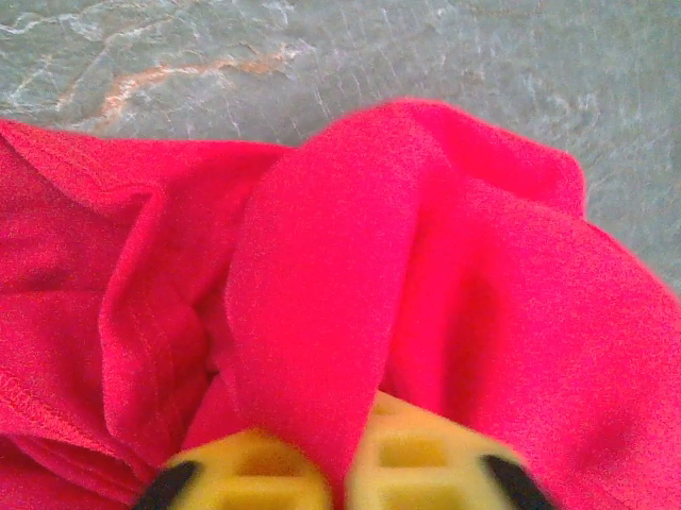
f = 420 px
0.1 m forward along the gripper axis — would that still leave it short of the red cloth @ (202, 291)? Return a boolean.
False
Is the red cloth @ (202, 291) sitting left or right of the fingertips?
Left
